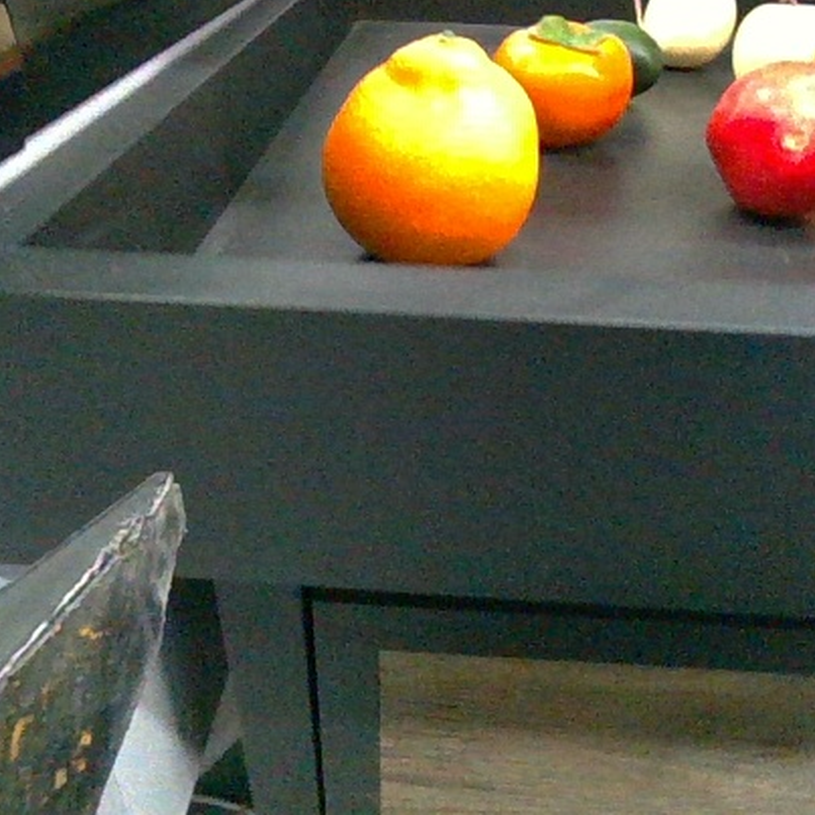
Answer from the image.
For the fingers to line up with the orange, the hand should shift 0.008 metres to the left.
